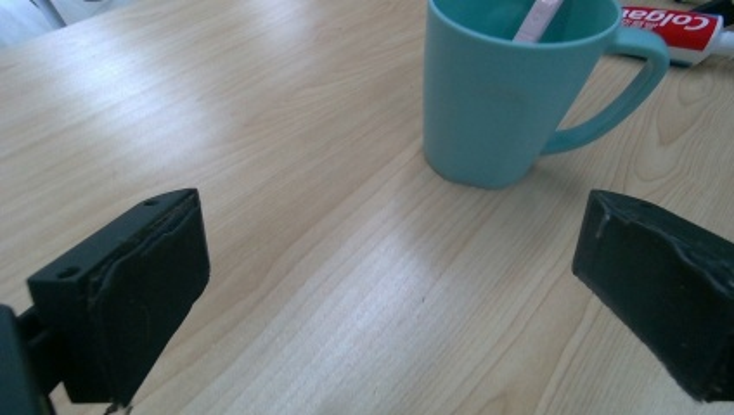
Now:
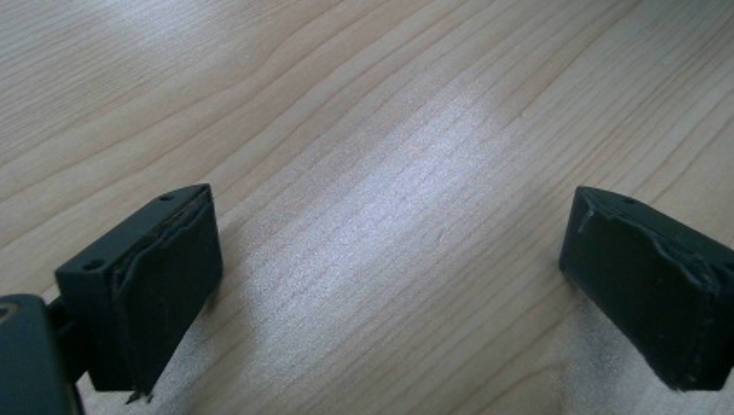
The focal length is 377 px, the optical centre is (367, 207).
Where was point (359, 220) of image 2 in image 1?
[326, 385]
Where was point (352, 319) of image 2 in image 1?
out of view
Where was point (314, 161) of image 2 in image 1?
[297, 347]
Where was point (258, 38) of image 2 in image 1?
[259, 261]
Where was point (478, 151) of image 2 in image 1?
[398, 328]
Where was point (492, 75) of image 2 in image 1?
[406, 273]
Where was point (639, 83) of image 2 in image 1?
[497, 268]
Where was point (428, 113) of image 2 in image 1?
[366, 305]
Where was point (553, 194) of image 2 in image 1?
[444, 354]
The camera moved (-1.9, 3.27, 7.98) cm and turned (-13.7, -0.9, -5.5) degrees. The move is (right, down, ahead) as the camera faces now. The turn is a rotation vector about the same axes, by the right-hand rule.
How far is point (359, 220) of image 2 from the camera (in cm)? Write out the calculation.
In image 1: (326, 385)
Lens distortion: small
Without the rotation = (326, 385) rotated by (13.7, 0.9, 5.5) degrees = (323, 280)
Disparity in y = 280 - 220 = 60 px
Pixels from centre = 280 - 207 = 73 px
Depth = (focal length * move down - pixels from centre * move ahead) / disparity = (377 * 3.27 - 73 * 7.98) / 60 = (1232.79 - 582.54) / 60 = 650.25 / 60 = 10.8 cm
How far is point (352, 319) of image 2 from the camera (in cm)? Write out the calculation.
In image 1: out of view, so can't triangulate
Depth by eye ≈ 9.3 cm
